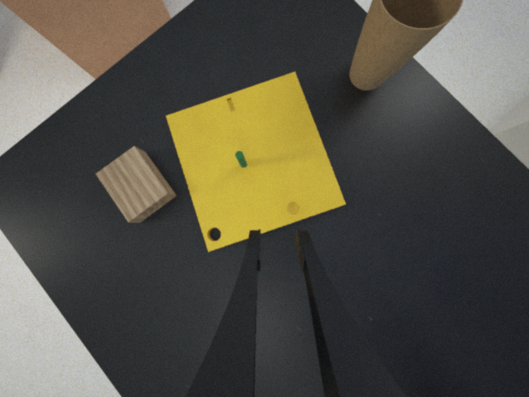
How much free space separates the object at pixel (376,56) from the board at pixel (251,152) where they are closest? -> Approximately 6.9 cm.
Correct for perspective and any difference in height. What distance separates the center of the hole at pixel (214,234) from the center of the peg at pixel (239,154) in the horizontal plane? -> Approximately 9.7 cm.
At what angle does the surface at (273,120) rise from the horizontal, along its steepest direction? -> Approximately 0 degrees.
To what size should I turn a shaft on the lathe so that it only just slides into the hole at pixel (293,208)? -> Approximately 1.6 cm.
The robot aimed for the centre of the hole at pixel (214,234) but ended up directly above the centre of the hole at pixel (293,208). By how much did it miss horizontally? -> Approximately 10.5 cm.
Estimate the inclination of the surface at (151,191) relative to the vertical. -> Approximately 90 degrees.
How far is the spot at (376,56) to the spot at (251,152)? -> Approximately 17.3 cm.
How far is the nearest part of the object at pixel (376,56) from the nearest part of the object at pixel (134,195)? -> Approximately 27.8 cm.
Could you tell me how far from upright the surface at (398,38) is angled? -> Approximately 3 degrees.
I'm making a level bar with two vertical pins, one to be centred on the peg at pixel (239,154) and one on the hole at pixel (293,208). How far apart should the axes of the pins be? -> Approximately 8.5 cm.
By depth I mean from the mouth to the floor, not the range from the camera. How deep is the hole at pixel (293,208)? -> Approximately 0.4 cm.
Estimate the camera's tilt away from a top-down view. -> Approximately 6 degrees.
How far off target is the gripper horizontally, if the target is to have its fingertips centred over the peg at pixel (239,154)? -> Approximately 9.1 cm.
